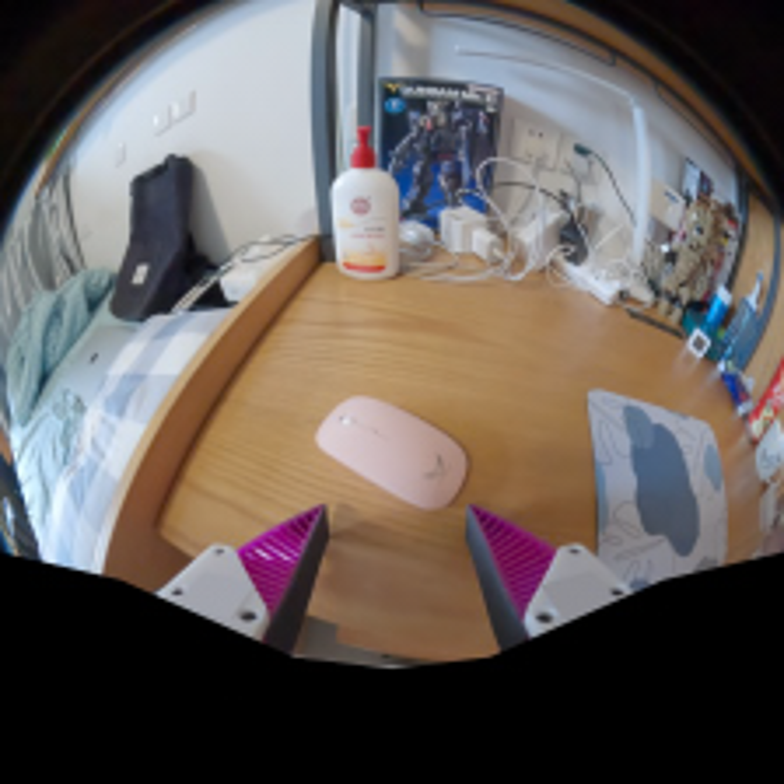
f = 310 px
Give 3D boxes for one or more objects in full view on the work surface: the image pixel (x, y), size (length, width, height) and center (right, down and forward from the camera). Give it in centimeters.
- pink computer mouse: [418, 463]; [11.3, 5.7, 2.1]; [-0.1, 4.4, 22.7] cm

